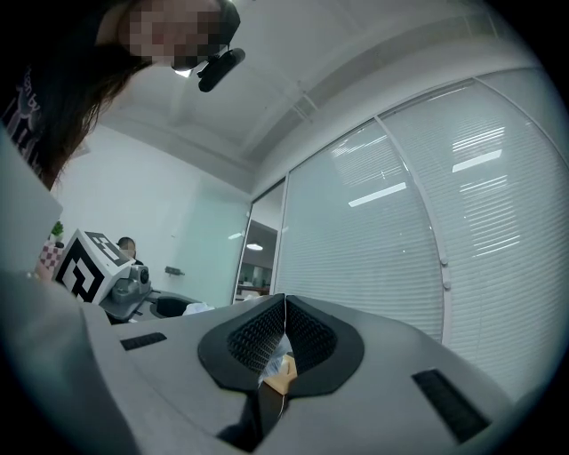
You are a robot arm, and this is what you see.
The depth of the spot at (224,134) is 210 centimetres.
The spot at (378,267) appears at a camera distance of 56 centimetres.
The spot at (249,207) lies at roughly 210 centimetres from the camera.
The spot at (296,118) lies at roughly 173 centimetres from the camera.
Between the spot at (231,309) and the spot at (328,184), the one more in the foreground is the spot at (231,309).
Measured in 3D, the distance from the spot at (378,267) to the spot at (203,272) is 175 centimetres.
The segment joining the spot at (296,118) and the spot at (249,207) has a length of 159 centimetres.
